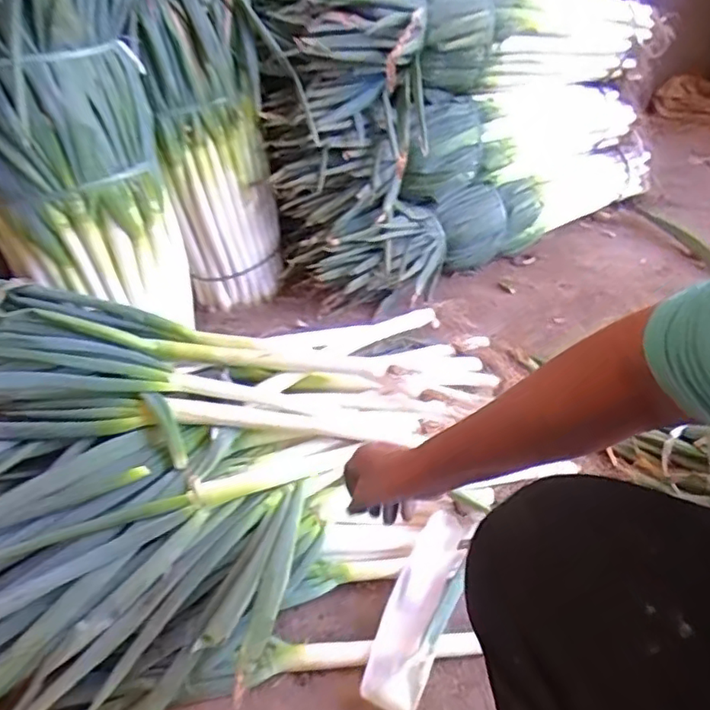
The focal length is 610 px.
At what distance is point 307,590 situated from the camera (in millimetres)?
738

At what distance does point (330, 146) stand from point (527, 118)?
0.46 m

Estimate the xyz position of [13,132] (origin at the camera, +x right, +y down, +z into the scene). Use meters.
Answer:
(-0.417, -0.271, 0.743)

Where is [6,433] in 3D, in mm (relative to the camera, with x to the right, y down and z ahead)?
(-444, 100, 777)

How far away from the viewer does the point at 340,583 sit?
748 millimetres

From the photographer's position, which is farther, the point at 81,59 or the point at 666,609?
the point at 81,59

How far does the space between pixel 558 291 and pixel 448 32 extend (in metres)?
0.53

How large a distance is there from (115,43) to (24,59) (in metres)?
0.11

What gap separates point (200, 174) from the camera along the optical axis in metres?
1.11

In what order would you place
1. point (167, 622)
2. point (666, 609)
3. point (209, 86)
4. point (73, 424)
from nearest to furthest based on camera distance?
point (666, 609) → point (167, 622) → point (73, 424) → point (209, 86)

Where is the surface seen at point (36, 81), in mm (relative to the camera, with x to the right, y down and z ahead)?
(-386, -332, 740)

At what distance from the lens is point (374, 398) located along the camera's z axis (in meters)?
0.86

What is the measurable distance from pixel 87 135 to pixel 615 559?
764 millimetres

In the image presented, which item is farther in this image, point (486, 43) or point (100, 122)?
point (486, 43)

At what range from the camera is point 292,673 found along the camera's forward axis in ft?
2.25

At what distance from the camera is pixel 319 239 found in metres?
1.22

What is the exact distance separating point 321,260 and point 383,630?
71.5cm

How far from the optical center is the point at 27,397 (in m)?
0.79

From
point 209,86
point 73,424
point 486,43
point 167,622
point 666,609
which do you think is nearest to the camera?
point 666,609

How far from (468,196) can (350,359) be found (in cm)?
52.9

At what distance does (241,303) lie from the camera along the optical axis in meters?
1.29

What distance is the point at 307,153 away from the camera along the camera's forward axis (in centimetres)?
110.0

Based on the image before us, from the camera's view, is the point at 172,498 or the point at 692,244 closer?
the point at 172,498
